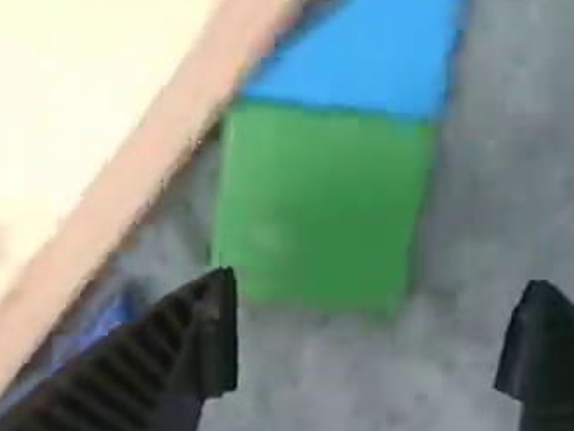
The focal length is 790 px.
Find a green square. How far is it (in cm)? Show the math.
Location: (322, 190)
Endpoints: (219, 199), (416, 221)
Size in the image = √((416 − 219)² + (221 − 199)²) = 198 px
Actual size ≈ 3.5 cm
Depth = focal length × actual size ÷ size in the image = 790 × 3.5 ÷ 198 = 14.0 cm
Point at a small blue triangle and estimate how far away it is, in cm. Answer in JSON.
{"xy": [373, 56], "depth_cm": 12.9}
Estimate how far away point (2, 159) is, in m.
0.136
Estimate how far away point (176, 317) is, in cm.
11.4
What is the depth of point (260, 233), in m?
0.137
